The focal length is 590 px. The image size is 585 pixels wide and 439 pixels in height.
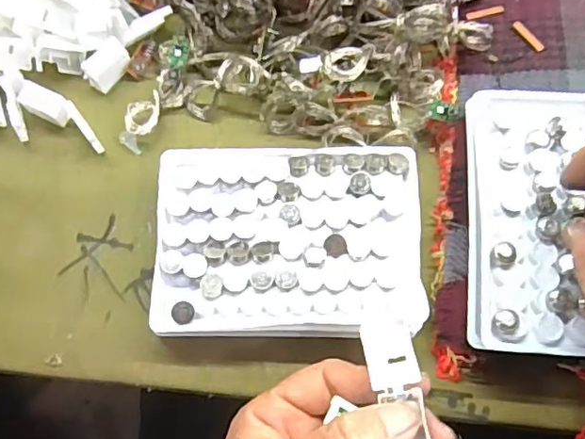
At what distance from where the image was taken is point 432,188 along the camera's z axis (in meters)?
0.323

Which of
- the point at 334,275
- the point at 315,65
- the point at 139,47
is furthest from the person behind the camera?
the point at 139,47

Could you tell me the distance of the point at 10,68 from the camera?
33.2 centimetres

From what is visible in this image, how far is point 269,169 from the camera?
29.9cm

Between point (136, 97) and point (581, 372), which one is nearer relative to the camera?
point (581, 372)

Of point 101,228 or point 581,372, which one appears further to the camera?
point 101,228

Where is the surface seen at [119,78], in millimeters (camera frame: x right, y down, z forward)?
(-100, -81, 342)

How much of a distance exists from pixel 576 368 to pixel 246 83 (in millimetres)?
221

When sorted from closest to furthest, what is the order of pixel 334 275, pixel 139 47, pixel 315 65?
pixel 334 275 → pixel 315 65 → pixel 139 47

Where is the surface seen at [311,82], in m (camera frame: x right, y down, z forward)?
(0.010, -0.075, 0.329)

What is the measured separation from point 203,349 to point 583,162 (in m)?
0.194

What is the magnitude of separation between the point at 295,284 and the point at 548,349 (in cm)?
11.8

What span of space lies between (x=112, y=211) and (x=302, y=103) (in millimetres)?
119

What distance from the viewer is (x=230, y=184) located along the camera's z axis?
0.976 feet

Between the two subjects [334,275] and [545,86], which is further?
[545,86]

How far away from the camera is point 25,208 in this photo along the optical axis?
31.9 centimetres

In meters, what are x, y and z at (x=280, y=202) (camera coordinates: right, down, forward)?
(-0.006, -0.008, 0.292)

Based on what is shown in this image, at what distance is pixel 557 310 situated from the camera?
26.4cm

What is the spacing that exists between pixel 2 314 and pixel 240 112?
167 millimetres

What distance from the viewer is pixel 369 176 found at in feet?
0.971

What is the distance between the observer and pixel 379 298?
273 mm

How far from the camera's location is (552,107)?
29.6 centimetres

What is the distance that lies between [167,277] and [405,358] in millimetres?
119
